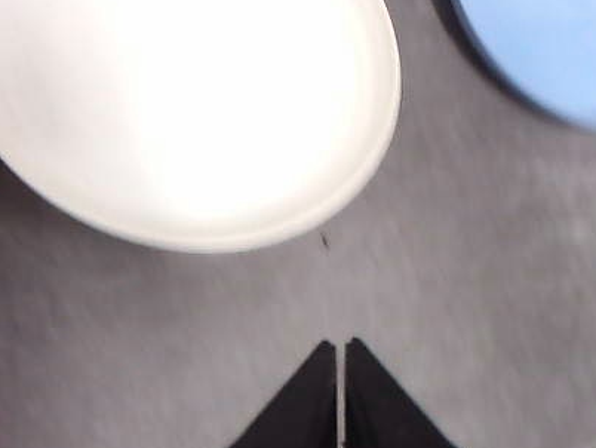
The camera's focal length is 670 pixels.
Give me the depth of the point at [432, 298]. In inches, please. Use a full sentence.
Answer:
Relative to the camera, the point at [432, 298] sits at a depth of 13.6 in.
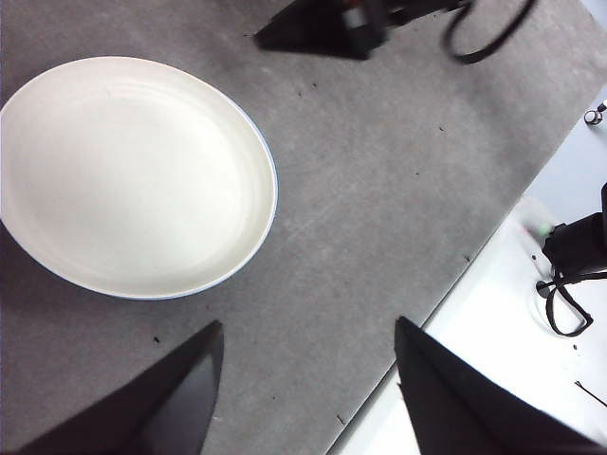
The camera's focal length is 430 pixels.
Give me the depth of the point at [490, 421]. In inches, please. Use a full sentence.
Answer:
Relative to the camera, the point at [490, 421] sits at a depth of 2.8 in.
